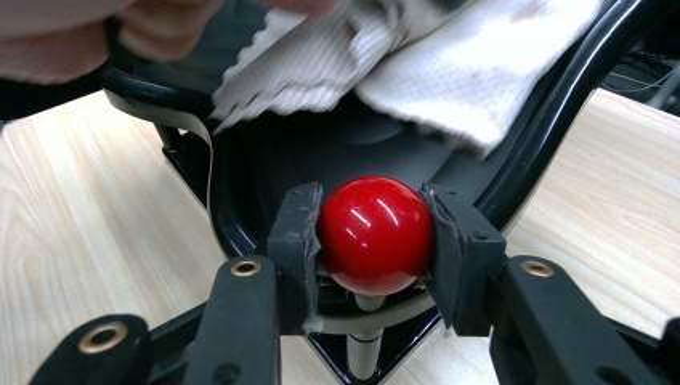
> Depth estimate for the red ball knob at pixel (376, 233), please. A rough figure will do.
9 centimetres
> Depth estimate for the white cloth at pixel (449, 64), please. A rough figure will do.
14 centimetres
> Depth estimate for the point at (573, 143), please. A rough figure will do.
32 centimetres
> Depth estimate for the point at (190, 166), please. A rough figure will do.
31 centimetres
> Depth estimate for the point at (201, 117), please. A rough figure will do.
18 centimetres
